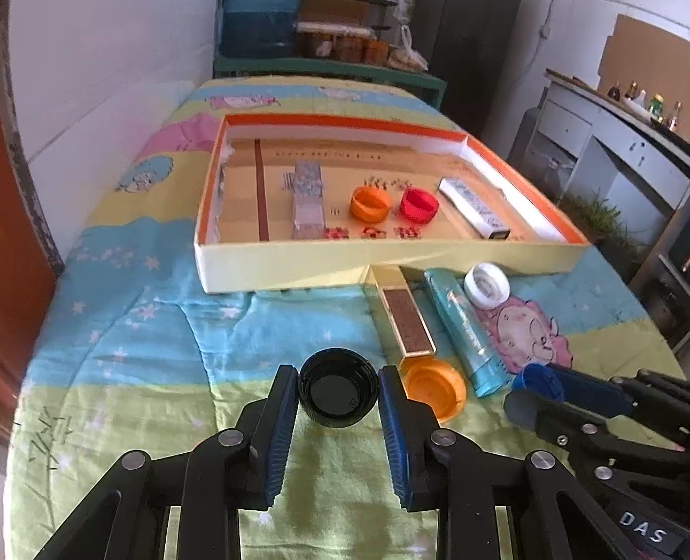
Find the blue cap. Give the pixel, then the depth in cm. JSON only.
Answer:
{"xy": [534, 381], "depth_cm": 14.9}

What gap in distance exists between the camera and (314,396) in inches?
4.62

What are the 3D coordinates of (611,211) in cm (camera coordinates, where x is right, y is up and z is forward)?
(119.8, 31.8, 110.2)

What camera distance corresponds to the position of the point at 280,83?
60.5 centimetres

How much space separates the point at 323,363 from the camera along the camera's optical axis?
4.81 inches

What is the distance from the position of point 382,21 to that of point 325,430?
2568 millimetres

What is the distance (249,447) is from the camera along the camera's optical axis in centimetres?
7.1

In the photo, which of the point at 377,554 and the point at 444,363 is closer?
the point at 377,554

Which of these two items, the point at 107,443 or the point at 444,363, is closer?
the point at 107,443

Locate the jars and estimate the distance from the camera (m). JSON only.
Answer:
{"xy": [347, 48], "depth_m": 0.955}

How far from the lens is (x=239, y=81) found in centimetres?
59.7

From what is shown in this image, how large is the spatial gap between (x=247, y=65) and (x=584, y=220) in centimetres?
140.2

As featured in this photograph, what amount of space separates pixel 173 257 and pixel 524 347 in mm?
224

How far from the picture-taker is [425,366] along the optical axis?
0.148m

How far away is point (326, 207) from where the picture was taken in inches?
9.59

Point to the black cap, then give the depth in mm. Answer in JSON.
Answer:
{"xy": [339, 394], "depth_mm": 118}

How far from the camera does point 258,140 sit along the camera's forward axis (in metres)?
0.327

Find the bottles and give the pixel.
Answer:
[658,106]

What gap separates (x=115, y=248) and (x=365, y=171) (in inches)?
8.69

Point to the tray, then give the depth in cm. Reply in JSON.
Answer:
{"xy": [389, 164], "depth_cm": 32.3}

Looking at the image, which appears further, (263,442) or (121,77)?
(121,77)

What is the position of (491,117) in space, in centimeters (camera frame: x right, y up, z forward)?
(112.8, 126.1, 213.8)
